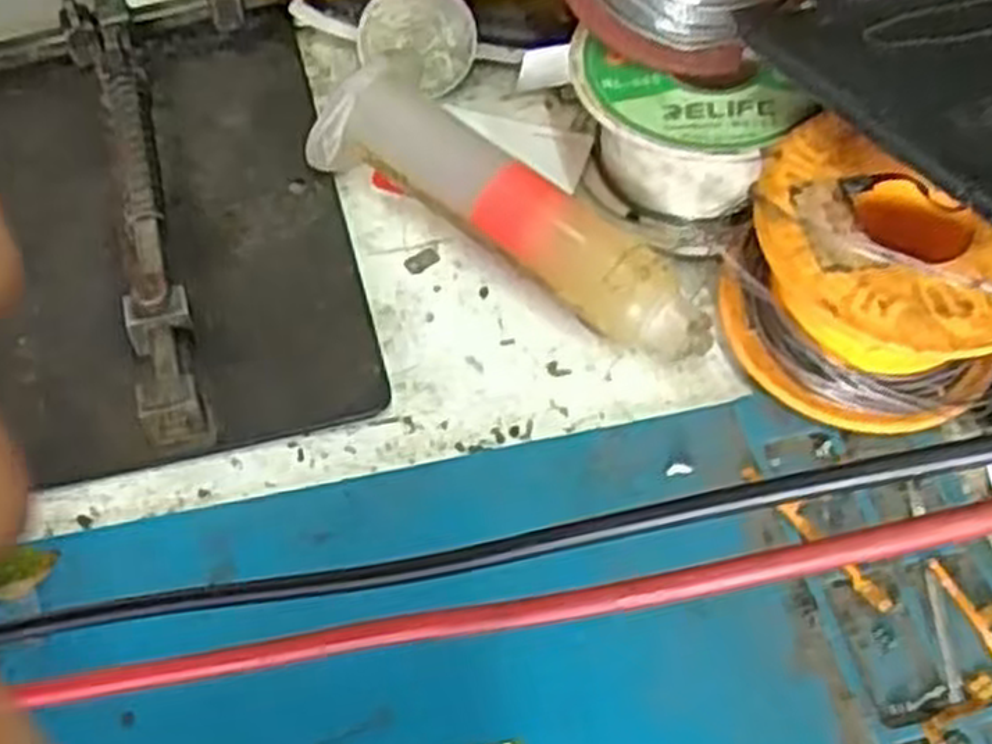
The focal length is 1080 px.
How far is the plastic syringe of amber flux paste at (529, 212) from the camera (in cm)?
21.3
